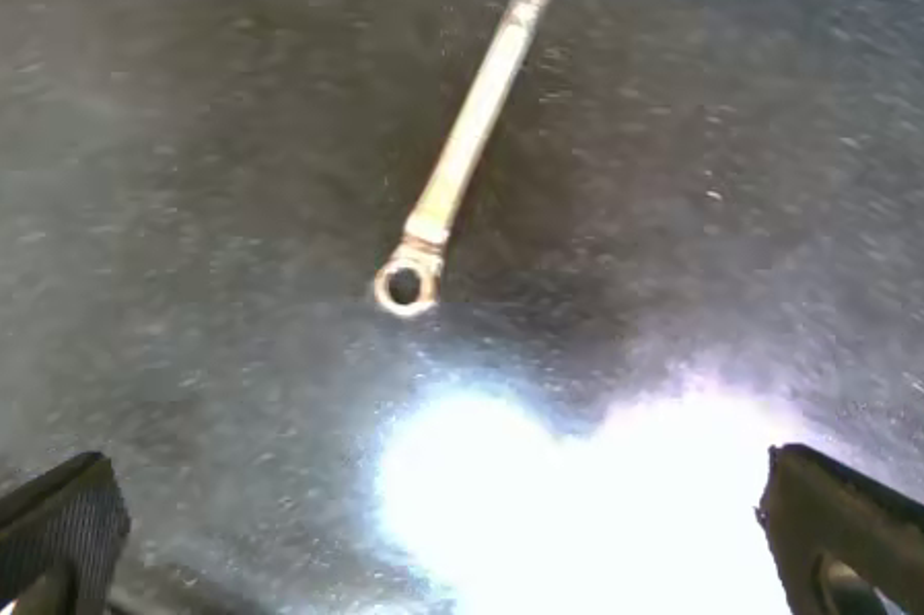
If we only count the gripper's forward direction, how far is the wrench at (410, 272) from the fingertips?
6.4 inches

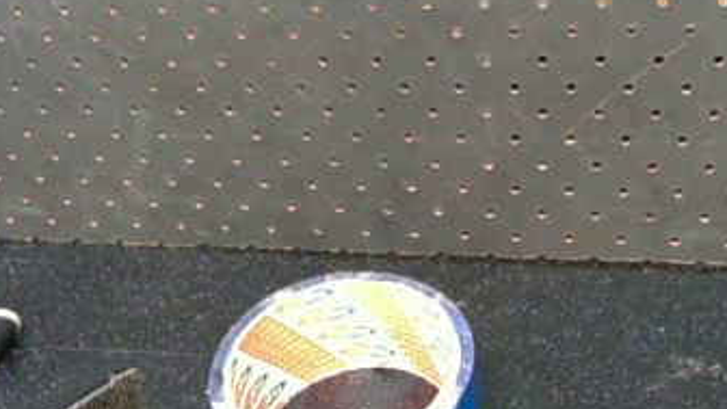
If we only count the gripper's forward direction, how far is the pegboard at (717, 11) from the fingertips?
8.9 inches

